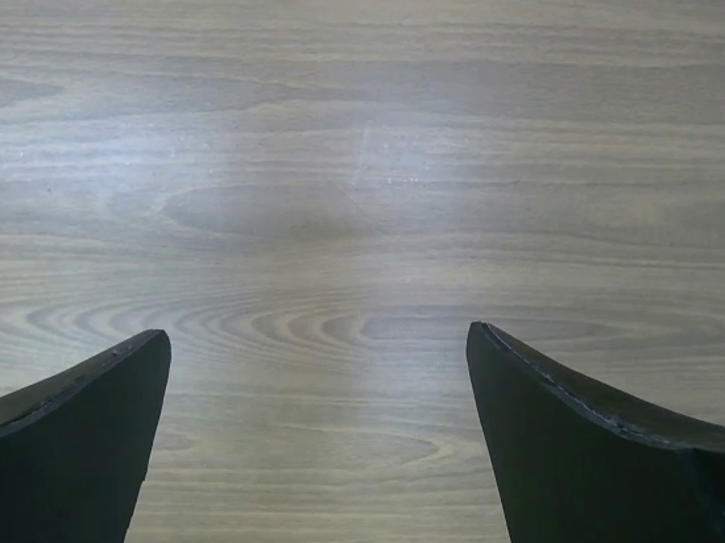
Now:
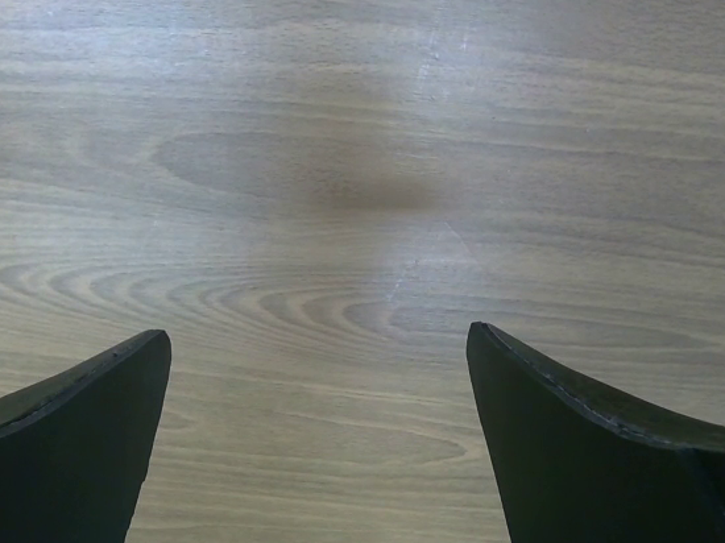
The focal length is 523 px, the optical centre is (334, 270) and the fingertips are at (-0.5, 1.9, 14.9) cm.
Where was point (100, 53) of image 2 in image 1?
[124, 134]
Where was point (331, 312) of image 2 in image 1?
[312, 328]
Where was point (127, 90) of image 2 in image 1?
[144, 160]
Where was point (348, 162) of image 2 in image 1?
[317, 203]
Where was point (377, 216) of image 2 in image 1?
[343, 244]
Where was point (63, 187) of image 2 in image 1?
[91, 239]
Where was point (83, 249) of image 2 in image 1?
[104, 290]
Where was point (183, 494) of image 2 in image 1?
[188, 517]
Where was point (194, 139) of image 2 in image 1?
[195, 193]
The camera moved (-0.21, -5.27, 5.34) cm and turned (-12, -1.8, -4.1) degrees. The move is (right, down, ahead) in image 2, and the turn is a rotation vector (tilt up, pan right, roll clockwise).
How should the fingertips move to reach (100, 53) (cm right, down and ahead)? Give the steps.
Same point in image 1: (124, 134)
Lens distortion: small
With the camera's turn undone = (124, 134) rotated by (12, 1.8, 4.1) degrees = (141, -5)
Parallax in y = -5 − 53 = -58 px
Pixels from centre = -5 − 270 = -275 px
Depth = (focal length × move down − pixels from centre × move ahead) ÷ parallax = (523 × (-5.27) − (-275) × 5.34) ÷ (-58) = (-2756.21 − (-1468.5)) ÷ (-58) = -1287.71 ÷ (-58) = 22.2 cm
Right of the camera ≈ -10.1 cm
Down from the camera ≈ -9.3 cm
From the fingertips = (right, down, depth) − fingertips = (-10.1, -9.3, 22.2) − (-0.5, 1.9, 14.9) = (-9.6, -11.2, 7.3) cm
Between the fingers? no
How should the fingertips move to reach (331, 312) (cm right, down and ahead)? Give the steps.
Same point in image 1: (312, 328)
Lens distortion: small
With the camera's turn undone = (312, 328) rotated by (12, 1.8, 4.1) degrees = (328, 217)
Parallax in y = 217 − 312 = -95 px
Pixels from centre = 217 − 270 = -53 px
Depth = (focal length × move down − pixels from centre × move ahead) ÷ parallax = (523 × (-5.27) − (-53) × 5.34) ÷ (-95) = (-2756.21 − (-283.02)) ÷ (-95) = -2473.19 ÷ (-95) = 26.0 cm
Right of the camera = (x − centre x) × depth ÷ focal length = (331 − 334) × 26.0 ÷ 523 = -0.1 cm
Down from the camera = (y − centre y) × depth ÷ focal length = (312 − 270) × 26.0 ÷ 523 = 2.1 cm
From the fingertips = (right, down, depth) − fingertips = (-0.1, 2.1, 26.0) − (-0.5, 1.9, 14.9) = (0.4, 0.2, 11.1) cm
Between the fingers? no
